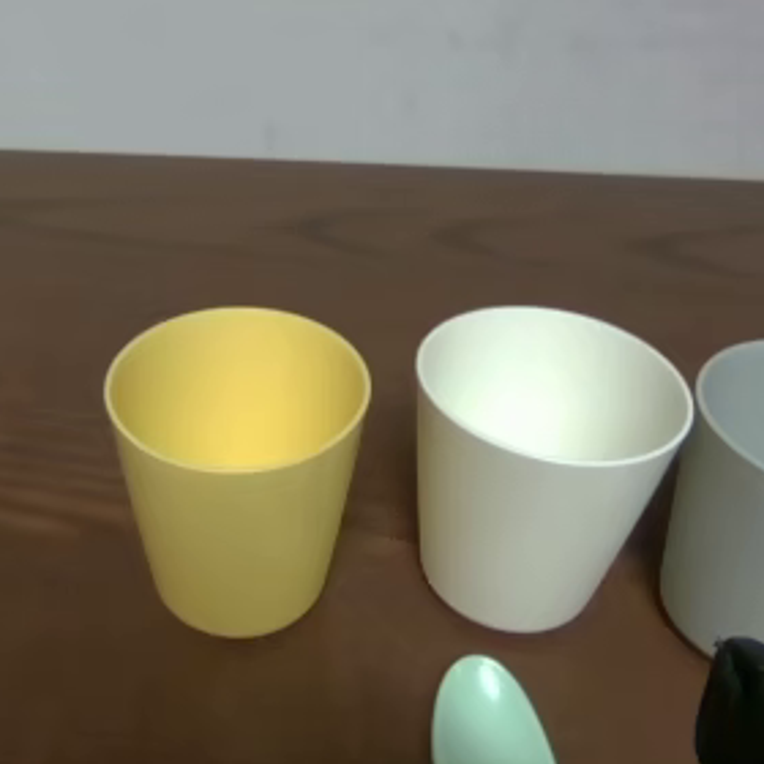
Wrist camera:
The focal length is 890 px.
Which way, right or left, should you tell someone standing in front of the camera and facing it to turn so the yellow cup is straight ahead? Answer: right
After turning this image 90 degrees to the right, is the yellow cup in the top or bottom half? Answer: top
